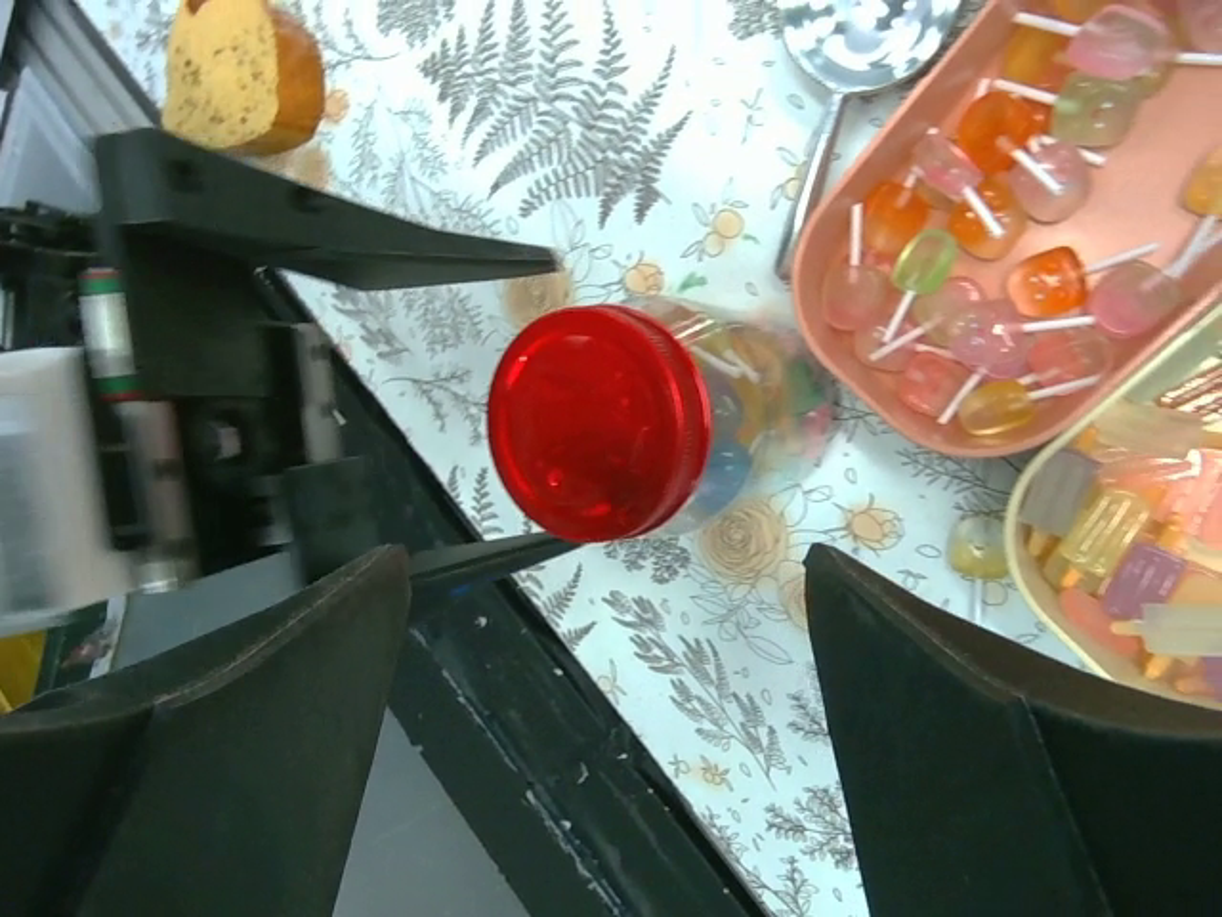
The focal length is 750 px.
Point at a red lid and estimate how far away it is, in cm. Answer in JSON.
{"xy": [600, 421], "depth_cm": 19.3}
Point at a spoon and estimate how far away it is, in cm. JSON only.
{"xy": [854, 46], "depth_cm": 25.3}
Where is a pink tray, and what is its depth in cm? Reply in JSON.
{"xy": [1135, 209], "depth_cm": 23.0}
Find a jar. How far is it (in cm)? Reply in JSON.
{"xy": [646, 411], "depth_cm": 18.6}
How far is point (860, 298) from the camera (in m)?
0.262
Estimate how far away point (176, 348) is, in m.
0.183
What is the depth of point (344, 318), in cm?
42.5
